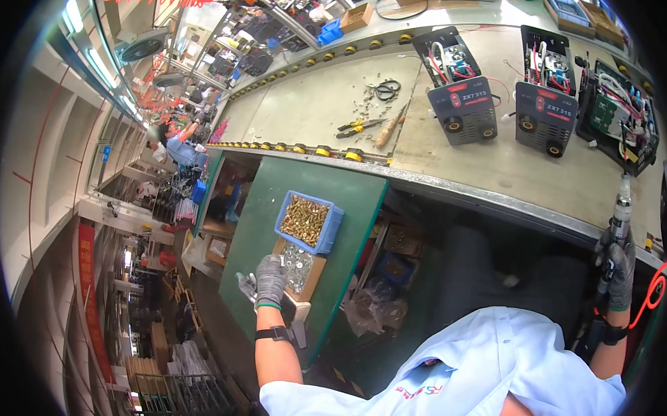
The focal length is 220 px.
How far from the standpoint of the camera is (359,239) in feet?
1.709

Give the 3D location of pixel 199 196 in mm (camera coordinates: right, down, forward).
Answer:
(-987, -89, 1418)

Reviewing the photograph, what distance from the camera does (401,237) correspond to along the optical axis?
111.3 cm

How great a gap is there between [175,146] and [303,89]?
4.991 feet

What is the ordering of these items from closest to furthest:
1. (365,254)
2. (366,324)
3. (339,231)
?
(339,231), (366,324), (365,254)

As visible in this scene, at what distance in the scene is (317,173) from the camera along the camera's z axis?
2.296 feet

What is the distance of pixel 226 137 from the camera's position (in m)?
1.714

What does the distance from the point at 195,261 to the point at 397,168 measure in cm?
215.8

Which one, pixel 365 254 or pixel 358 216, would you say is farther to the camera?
pixel 365 254

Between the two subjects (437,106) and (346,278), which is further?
(346,278)

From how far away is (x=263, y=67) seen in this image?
4.600 feet

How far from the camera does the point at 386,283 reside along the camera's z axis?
1075mm

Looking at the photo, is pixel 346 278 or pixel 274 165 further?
pixel 274 165

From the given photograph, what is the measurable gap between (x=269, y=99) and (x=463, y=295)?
151.7 centimetres

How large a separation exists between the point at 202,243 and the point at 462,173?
87.53 inches

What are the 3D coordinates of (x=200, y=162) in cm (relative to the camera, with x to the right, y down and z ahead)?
(-113.2, -38.6, 162.2)

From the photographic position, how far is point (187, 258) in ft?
6.171

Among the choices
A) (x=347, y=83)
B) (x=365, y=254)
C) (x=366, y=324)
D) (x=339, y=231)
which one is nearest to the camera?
(x=339, y=231)

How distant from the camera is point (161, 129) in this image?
5.521 ft

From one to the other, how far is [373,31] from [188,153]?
7.193 ft

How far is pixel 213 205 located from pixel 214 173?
431mm

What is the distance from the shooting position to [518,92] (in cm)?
22.4

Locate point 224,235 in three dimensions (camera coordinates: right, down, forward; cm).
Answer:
(-85.1, 21.1, 158.5)
